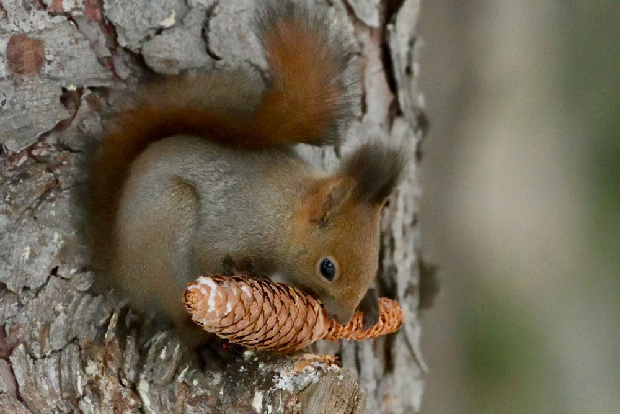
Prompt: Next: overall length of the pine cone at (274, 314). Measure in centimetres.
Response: 9.2 centimetres

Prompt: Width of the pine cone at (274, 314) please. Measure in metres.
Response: 0.028 metres

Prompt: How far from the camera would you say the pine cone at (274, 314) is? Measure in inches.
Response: 14.3 inches

